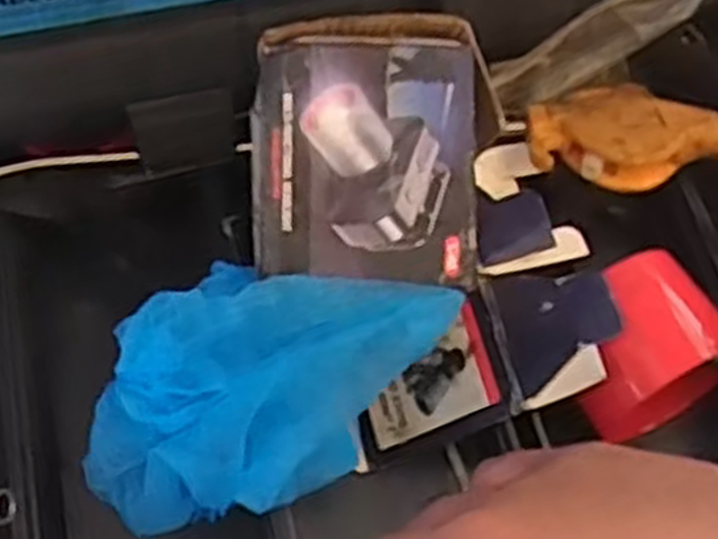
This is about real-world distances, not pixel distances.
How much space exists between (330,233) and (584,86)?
166 millimetres

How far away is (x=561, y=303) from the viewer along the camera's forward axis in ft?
1.25

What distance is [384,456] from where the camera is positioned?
0.41m

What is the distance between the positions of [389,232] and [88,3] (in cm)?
15.4

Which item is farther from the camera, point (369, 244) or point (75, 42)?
point (75, 42)

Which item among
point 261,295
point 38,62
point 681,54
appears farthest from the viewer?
point 681,54

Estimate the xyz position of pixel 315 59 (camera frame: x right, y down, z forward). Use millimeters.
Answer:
(-15, -70, 332)

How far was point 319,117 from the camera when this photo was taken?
13.04 inches

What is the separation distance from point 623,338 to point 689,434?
82 millimetres

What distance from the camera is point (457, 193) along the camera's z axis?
1.099 feet

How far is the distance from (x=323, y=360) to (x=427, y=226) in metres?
0.06

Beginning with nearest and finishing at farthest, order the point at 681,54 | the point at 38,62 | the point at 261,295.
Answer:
the point at 261,295 → the point at 38,62 → the point at 681,54

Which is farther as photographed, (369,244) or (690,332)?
(690,332)

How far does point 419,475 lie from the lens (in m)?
0.42

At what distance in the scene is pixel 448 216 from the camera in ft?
1.10

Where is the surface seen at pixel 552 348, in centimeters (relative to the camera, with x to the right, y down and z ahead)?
(7.2, 2.9, 38.0)

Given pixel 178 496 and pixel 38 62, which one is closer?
pixel 178 496

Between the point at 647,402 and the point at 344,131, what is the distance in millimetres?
154

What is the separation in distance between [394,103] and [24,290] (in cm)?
19.1

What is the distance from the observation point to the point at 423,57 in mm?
335

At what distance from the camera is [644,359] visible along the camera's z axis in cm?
38.1

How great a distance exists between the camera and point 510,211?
411 millimetres

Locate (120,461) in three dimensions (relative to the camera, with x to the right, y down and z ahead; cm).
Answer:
(-8.0, 6.4, 33.3)
